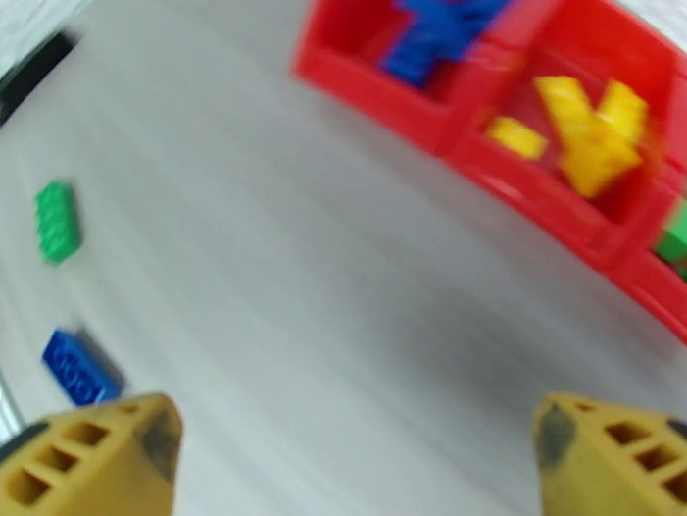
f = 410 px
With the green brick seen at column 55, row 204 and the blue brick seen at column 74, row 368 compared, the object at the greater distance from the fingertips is the green brick.
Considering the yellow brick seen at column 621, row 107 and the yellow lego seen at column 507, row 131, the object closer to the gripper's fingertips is the yellow lego.
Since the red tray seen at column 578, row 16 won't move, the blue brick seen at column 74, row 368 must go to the right in the image to meet it.
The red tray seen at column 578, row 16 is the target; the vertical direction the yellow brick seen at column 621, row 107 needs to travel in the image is up.
